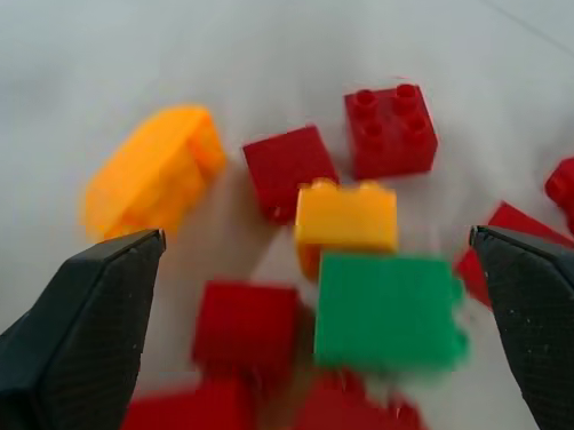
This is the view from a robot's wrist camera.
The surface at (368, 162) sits 17 centimetres from the camera.
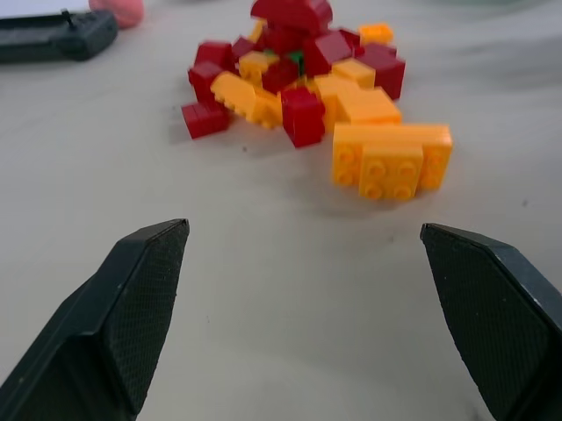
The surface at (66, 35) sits 42 centimetres from the camera.
